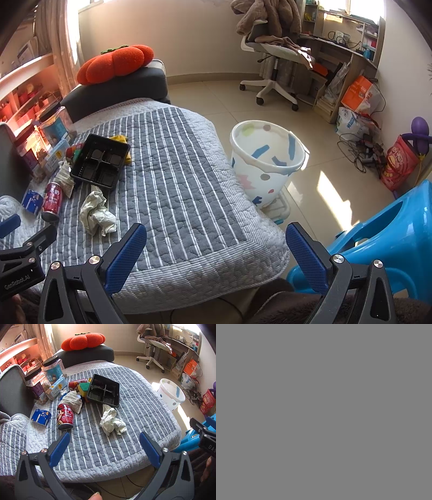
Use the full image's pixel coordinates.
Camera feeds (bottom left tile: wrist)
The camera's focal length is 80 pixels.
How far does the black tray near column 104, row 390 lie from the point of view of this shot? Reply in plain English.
From the viewpoint of this photo, the black tray near column 104, row 390 is 0.289 m away.

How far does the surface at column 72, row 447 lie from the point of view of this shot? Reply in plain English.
From the viewpoint of this photo, the surface at column 72, row 447 is 0.221 m away.

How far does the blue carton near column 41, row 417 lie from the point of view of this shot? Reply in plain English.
From the viewpoint of this photo, the blue carton near column 41, row 417 is 0.255 m away.

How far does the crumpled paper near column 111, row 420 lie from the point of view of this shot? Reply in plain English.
From the viewpoint of this photo, the crumpled paper near column 111, row 420 is 0.232 m away.

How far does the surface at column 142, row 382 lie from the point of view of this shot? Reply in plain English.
From the viewpoint of this photo, the surface at column 142, row 382 is 0.394 m away.

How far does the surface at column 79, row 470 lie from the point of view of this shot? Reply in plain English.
From the viewpoint of this photo, the surface at column 79, row 470 is 0.181 m away.

